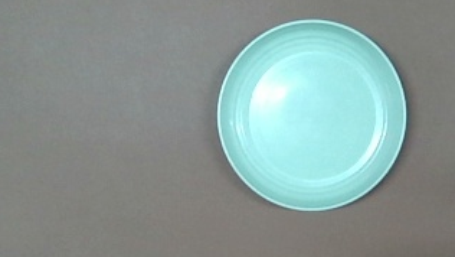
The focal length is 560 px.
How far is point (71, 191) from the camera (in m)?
0.64
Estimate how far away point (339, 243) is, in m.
0.63
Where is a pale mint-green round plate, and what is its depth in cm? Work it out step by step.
Pixel: (311, 110)
Edge pixels: (311, 20), (311, 210)
Apparent span = 210 − 20 = 190 px
Real span ≈ 19.9 cm
Distance from the camera = focal length × real span / apparent span = 560 × 19.9 / 190 = 58.7 cm
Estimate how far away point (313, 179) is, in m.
0.62
